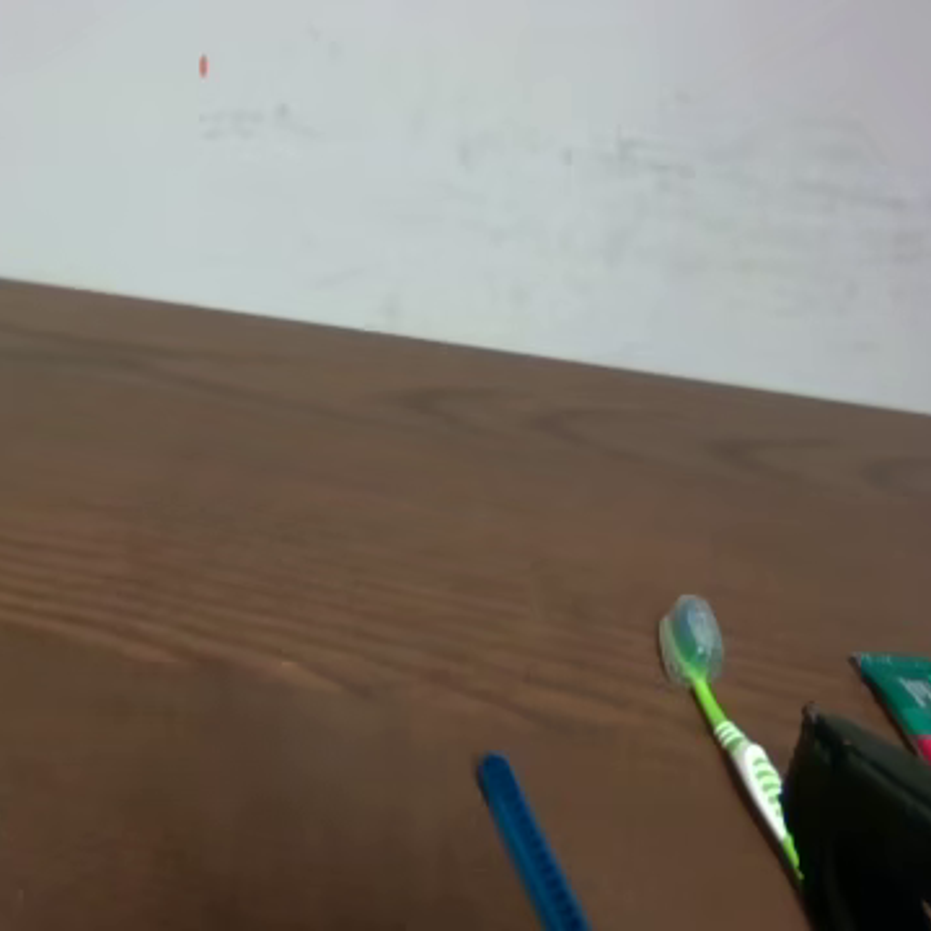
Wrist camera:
From the camera's view, to catch the toothbrush at [689, 632] before it topples sideways into the toothpaste at [909, 684], put the support on its left or right side?
Answer: right
Cutting the photo along a vertical line between the toothbrush at [689, 632] and the toothpaste at [909, 684], which half, left or right, would the toothpaste at [909, 684] end up in?
Answer: right
